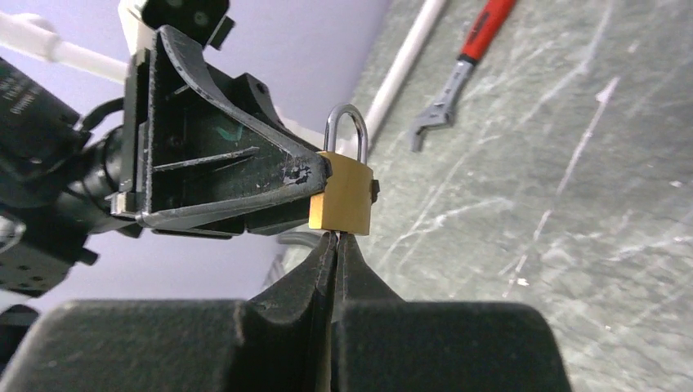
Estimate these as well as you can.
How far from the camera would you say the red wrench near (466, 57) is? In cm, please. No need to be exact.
42

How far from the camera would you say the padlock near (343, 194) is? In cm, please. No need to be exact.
14

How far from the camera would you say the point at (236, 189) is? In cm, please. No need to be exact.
15

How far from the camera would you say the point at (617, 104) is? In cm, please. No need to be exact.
27

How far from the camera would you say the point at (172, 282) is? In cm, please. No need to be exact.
73

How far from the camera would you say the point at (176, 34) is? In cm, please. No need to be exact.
17

